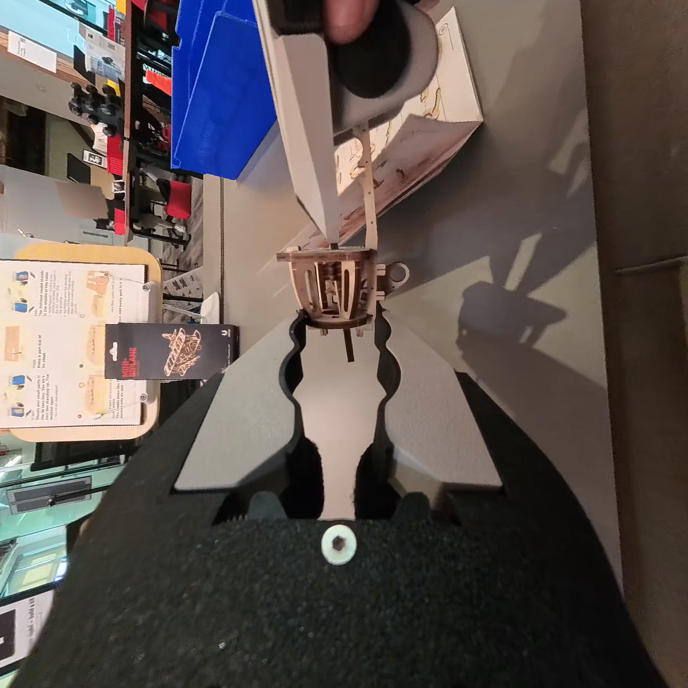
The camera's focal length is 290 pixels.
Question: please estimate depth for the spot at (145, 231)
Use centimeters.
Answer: 371.3 centimeters.

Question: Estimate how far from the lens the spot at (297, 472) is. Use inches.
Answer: 2.9 inches.

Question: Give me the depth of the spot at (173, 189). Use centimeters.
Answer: 381.6 centimeters.

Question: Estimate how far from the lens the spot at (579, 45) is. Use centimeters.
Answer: 13.6 centimeters.

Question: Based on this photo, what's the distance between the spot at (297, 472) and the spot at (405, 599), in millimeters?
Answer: 37 millimeters.

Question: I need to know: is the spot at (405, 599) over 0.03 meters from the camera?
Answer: Yep.

